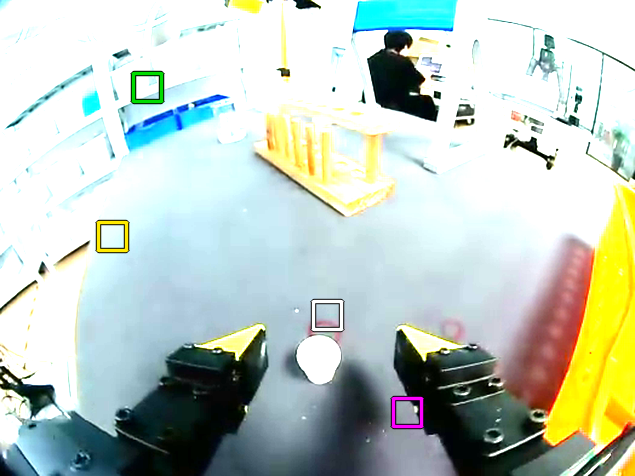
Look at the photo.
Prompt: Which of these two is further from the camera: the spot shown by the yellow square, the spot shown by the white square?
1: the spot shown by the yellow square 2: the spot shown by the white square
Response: 1

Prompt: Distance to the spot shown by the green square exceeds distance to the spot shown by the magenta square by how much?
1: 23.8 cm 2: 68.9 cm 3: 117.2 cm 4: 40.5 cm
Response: 3

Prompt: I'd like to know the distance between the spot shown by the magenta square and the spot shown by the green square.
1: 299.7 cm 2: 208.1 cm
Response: 2

